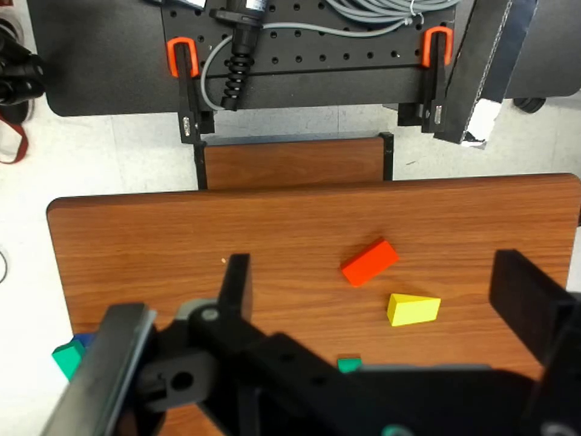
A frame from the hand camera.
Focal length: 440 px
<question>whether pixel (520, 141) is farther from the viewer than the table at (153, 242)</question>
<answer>yes</answer>
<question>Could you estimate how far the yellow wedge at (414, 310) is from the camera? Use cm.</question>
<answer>about 52.0 cm</answer>
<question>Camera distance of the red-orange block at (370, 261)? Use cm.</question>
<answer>about 49.9 cm</answer>
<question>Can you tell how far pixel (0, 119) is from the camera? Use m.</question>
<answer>about 1.230 m</answer>
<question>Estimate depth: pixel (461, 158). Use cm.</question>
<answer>about 127.6 cm</answer>
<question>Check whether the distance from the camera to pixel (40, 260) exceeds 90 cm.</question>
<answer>yes</answer>
